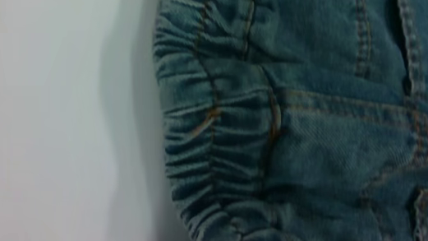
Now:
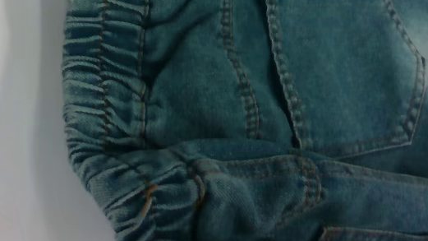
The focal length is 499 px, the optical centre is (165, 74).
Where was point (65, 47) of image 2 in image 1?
out of view
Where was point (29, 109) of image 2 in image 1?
out of view
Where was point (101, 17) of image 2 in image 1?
out of view
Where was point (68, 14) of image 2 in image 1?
out of view
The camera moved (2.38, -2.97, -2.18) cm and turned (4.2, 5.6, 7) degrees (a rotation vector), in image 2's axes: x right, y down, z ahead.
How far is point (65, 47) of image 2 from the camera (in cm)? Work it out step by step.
Same point in image 1: out of view, so can't triangulate
Depth by eye ≈ 22.8 cm
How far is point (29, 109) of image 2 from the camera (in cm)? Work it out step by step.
Same point in image 1: out of view, so can't triangulate
Depth by eye ≈ 21.9 cm
